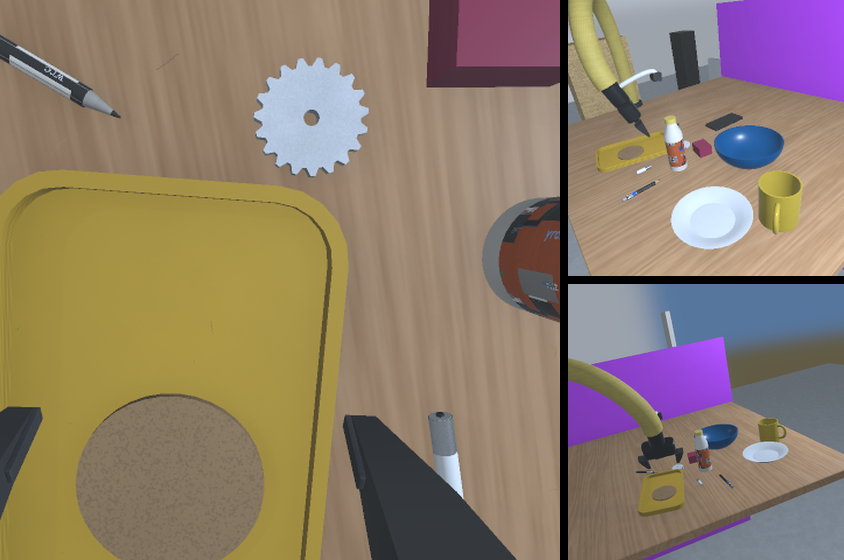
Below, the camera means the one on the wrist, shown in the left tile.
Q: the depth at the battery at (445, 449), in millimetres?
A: 231 mm.
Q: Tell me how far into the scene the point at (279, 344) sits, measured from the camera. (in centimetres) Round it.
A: 23 cm.
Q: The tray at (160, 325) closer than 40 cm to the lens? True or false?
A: True.
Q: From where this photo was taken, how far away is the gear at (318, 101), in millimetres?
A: 211 mm.
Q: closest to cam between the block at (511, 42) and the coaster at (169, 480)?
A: The block.
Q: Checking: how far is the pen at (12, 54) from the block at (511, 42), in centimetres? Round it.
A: 19 cm.
